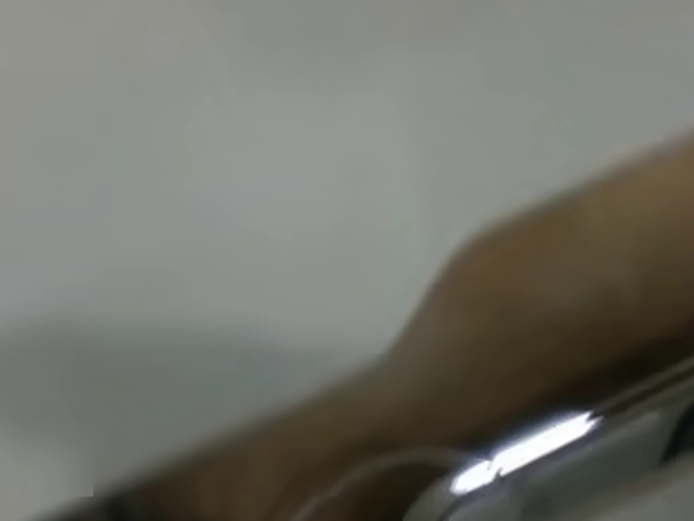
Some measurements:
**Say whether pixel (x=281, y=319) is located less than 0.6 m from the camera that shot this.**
Yes.

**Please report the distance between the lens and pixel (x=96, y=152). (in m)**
0.441

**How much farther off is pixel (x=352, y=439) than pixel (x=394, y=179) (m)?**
0.830

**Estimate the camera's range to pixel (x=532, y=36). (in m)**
0.461

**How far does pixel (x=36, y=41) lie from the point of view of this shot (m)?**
0.439

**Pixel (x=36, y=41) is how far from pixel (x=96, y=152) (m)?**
0.039

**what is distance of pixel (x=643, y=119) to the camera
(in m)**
0.466

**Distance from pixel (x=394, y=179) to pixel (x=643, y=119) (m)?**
0.089

